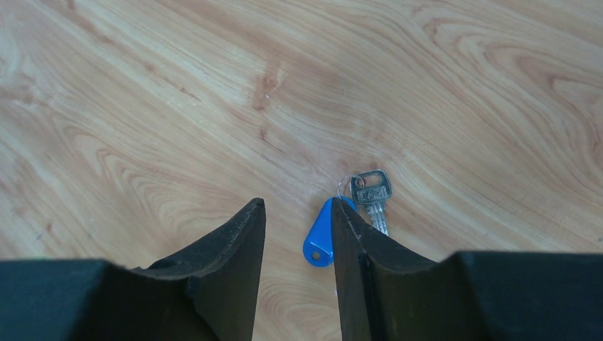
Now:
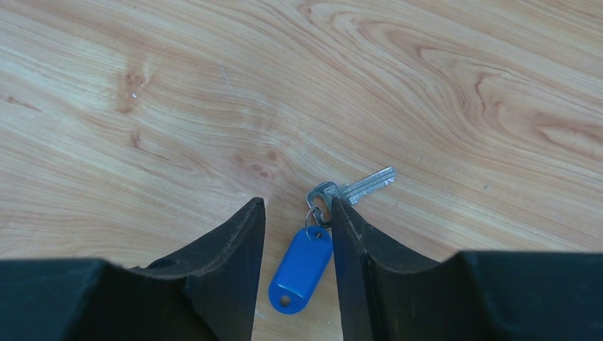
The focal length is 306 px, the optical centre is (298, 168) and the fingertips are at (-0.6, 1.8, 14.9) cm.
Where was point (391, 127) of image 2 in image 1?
[498, 158]
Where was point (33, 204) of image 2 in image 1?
[188, 171]
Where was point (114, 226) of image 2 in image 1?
[238, 199]
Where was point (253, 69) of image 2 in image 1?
[370, 84]
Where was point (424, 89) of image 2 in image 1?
[548, 123]
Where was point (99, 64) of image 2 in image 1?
[244, 67]
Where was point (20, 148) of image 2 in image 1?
[185, 127]
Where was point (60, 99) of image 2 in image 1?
[214, 93]
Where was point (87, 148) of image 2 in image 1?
[228, 135]
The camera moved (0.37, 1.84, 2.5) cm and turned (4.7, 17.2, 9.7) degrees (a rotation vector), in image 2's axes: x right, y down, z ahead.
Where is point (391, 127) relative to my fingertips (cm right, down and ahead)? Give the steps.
Match in image 1: (498, 158)
Lens distortion: small
Corrected for the turn = (498, 158) rotated by (-4.7, -17.2, -9.7) degrees = (384, 161)
Shift in y = 161 - 127 = 34 px
Pixels from centre = 161 - 168 = -7 px
Depth = (focal length * move down - pixels from centre * move ahead) / shift = (306 * 1.84 - (-7) * 2.5) / 34 = (563.04 - (-17.5)) / 34 = 580.54 / 34 = 17.1 cm
Right of the camera = (x - centre x) * depth / focal length = (391 - 298) * 17.1 / 306 = 5.2 cm
Down from the camera = (y - centre y) * depth / focal length = (127 - 168) * 17.1 / 306 = -2.3 cm
Offset = (right, down, depth) - fingertips = (5.2, -2.3, 17.1) - (-0.6, 1.8, 14.9) = (5.8, -4.1, 2.2) cm
Would the fingertips close on that exact spot? no
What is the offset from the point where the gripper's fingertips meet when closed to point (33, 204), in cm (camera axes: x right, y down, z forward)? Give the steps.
Match in image 1: (188, 171)
Lens distortion: small
Corrected for the turn = (188, 171) rotated by (-4.7, -17.2, -9.7) degrees = (72, 230)
Shift in x = 72 - 33 = 39 px
Pixels from centre = 72 - 298 = -226 px
Depth = (focal length * move right - pixels from centre * move ahead) / shift = (306 * 0.37 - (-226) * 2.5) / 39 = (113.22 - (-565)) / 39 = 678.22 / 39 = 17.4 cm
Right of the camera ~ -15.3 cm
Down from the camera ~ 2.1 cm
Offset = (right, down, depth) - fingertips = (-15.3, 2.1, 17.4) - (-0.6, 1.8, 14.9) = (-14.7, 0.3, 2.5) cm
Would the fingertips close on that exact spot? no
